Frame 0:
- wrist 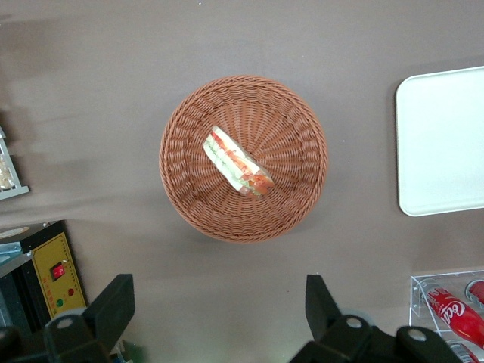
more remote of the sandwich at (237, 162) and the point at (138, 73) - The point at (138, 73)
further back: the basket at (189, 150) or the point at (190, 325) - The point at (190, 325)
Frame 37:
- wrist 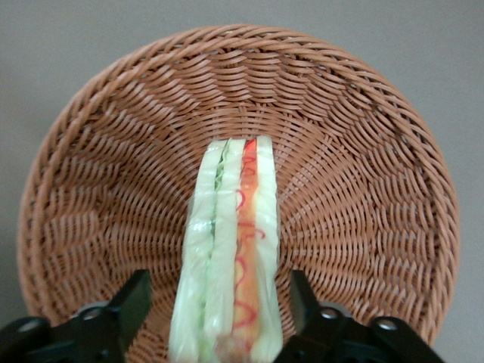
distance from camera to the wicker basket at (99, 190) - 22.6 cm
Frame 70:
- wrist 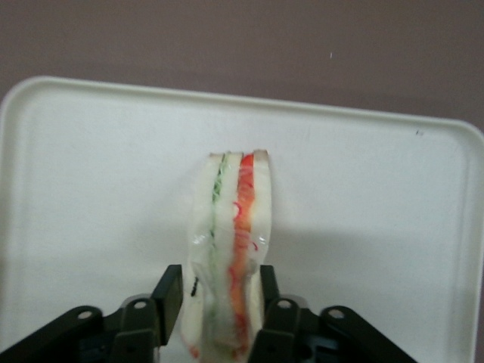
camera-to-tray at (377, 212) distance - 23.7 cm
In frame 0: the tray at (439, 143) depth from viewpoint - 55.5 cm
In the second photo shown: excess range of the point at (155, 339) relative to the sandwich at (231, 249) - 9.6 cm
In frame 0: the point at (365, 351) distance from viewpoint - 9.3 cm
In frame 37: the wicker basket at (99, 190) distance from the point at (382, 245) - 22.8 cm
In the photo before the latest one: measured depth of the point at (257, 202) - 17.1 cm
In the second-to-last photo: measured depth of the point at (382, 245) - 23.5 cm
